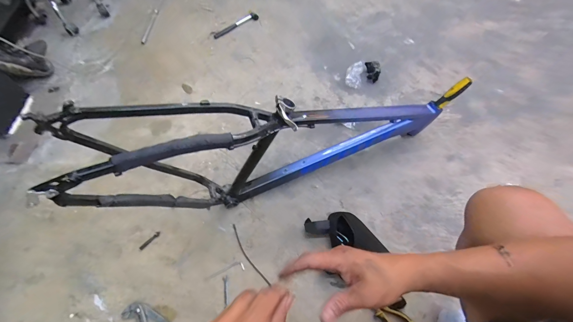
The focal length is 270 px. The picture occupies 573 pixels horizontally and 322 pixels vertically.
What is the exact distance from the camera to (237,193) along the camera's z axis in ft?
2.793

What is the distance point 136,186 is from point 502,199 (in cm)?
100.0

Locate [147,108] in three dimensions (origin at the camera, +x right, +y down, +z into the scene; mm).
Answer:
(-288, -109, 563)

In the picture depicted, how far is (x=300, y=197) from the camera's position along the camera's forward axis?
2.873 ft

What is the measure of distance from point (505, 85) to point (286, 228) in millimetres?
1013

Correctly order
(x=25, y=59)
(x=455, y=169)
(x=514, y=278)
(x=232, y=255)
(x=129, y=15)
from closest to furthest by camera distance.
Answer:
(x=514, y=278)
(x=232, y=255)
(x=455, y=169)
(x=25, y=59)
(x=129, y=15)

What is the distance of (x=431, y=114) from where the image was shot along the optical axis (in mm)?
868

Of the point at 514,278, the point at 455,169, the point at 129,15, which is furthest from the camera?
the point at 129,15

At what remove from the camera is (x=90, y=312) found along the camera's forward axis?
747mm

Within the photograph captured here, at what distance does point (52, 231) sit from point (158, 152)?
2.252 ft

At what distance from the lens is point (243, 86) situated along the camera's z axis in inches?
44.82

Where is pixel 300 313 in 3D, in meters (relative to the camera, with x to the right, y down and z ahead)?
(0.038, 0.400, 0.711)

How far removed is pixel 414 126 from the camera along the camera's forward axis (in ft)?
2.895

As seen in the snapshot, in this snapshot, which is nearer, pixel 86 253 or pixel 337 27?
pixel 86 253

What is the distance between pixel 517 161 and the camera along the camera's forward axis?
909mm

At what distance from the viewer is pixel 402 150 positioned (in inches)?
37.57

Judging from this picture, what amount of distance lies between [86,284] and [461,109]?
135.8 cm

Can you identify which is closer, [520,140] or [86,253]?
[86,253]

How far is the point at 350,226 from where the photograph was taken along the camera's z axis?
763 millimetres

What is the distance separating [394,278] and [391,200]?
569 mm

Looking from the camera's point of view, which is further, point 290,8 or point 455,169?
point 290,8

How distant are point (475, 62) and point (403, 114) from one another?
56.9cm

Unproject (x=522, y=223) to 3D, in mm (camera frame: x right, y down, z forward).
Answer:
(338, 90, 389)
